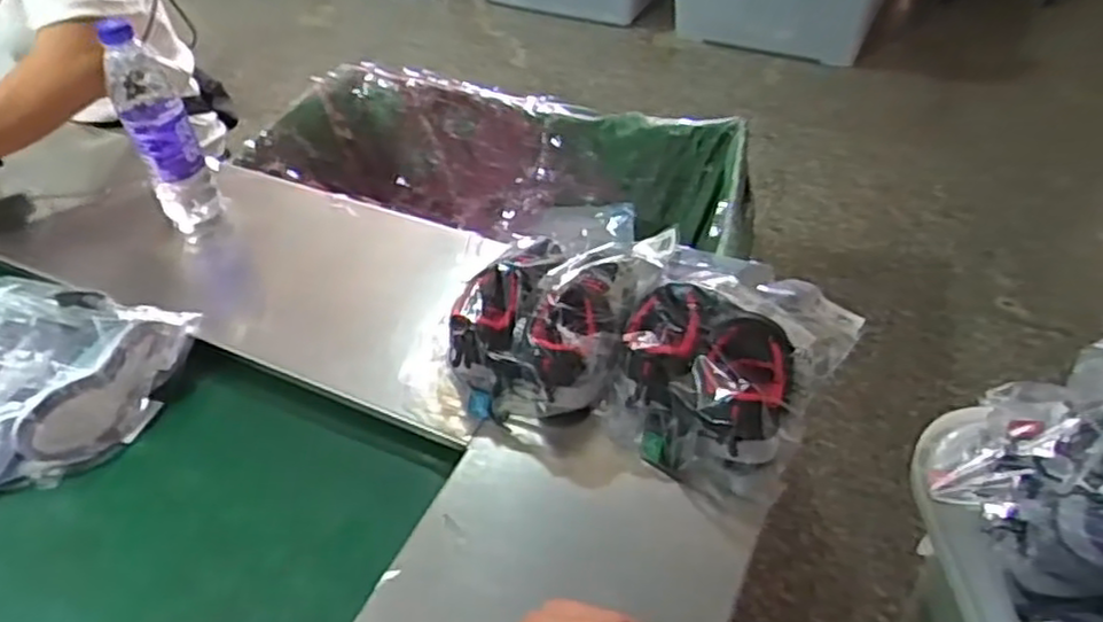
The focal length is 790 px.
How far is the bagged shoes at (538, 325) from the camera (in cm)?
71.0
